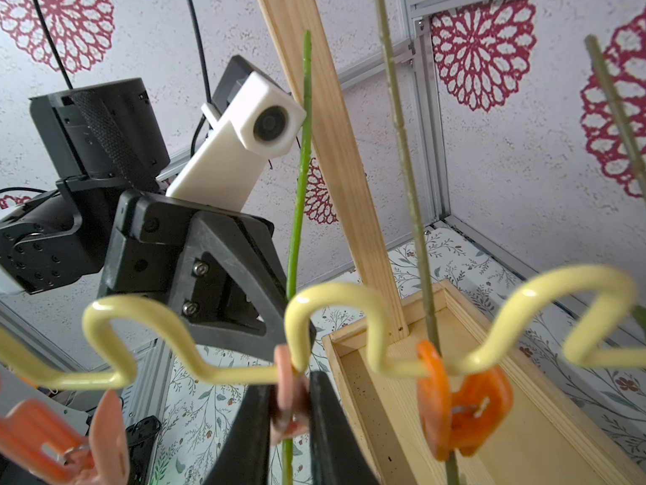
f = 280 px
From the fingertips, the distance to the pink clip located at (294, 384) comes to 0.7 inches.
